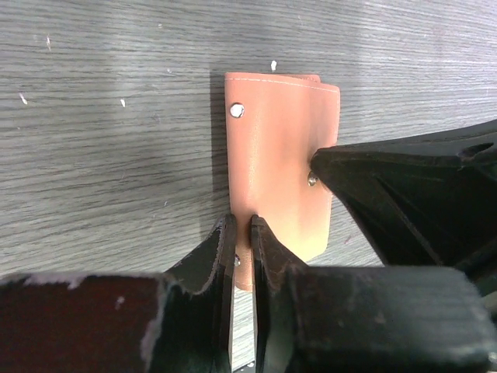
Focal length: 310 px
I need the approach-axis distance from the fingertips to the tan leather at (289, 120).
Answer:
About 3.7 cm, forward only.
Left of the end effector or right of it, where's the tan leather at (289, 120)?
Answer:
From what I can see, right.
